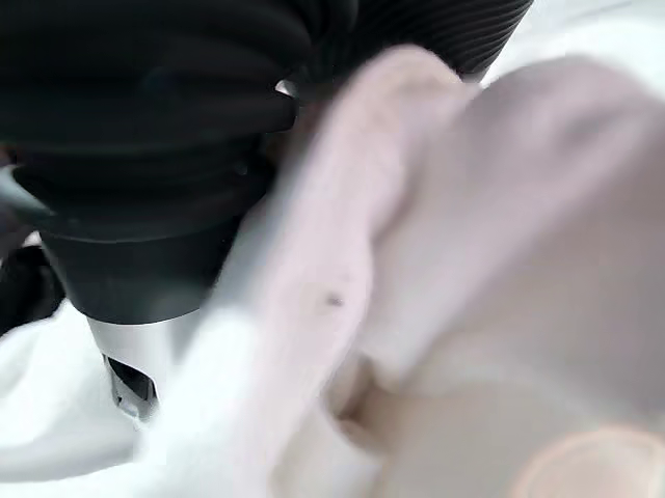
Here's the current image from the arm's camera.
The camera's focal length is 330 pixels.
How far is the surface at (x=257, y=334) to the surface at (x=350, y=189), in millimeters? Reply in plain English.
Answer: The distance of the surface at (x=257, y=334) from the surface at (x=350, y=189) is about 40 millimeters.
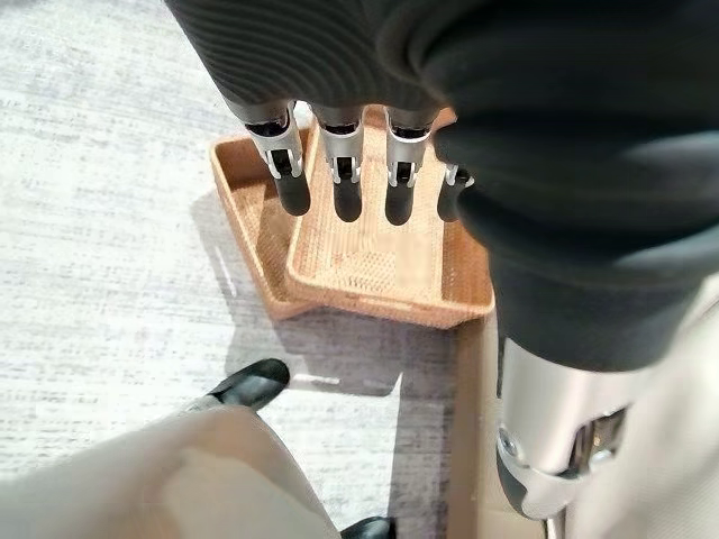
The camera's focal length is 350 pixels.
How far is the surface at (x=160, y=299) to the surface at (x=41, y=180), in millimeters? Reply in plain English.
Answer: The distance of the surface at (x=160, y=299) from the surface at (x=41, y=180) is about 277 millimeters.
